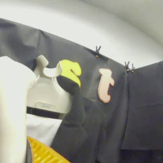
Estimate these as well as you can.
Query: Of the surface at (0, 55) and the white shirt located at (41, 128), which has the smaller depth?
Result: Measured from the camera, the closer of the surface at (0, 55) and the white shirt located at (41, 128) is the white shirt located at (41, 128).
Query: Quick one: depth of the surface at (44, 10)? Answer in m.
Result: Along the camera's viewing axis, the surface at (44, 10) is 1.176 meters out.
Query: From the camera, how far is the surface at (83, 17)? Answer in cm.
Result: The depth of the surface at (83, 17) is 136.1 centimeters.
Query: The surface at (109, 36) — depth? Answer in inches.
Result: The depth of the surface at (109, 36) is 56.4 inches.
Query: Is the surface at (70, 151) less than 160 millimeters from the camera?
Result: No
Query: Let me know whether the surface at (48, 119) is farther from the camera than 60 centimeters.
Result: No
